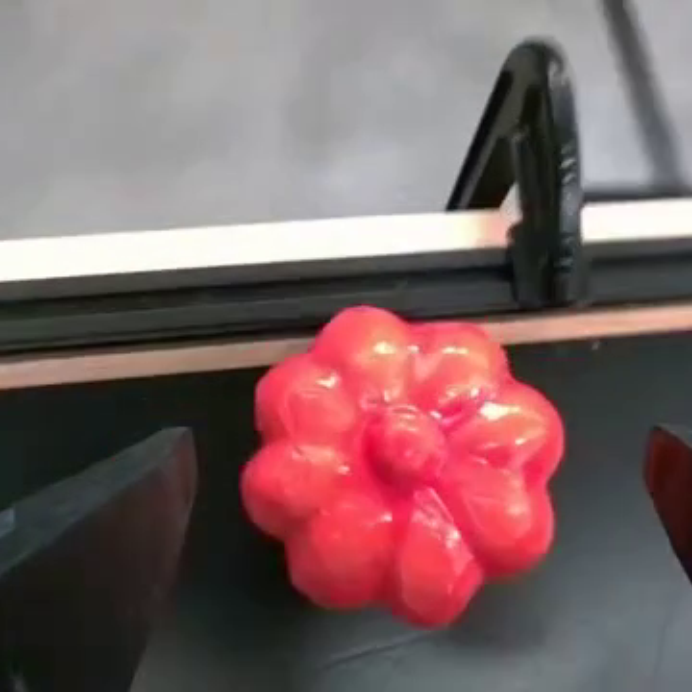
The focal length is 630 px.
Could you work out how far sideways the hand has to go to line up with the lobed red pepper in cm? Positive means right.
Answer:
-0.5
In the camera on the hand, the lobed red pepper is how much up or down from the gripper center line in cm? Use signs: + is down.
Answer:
+2.0
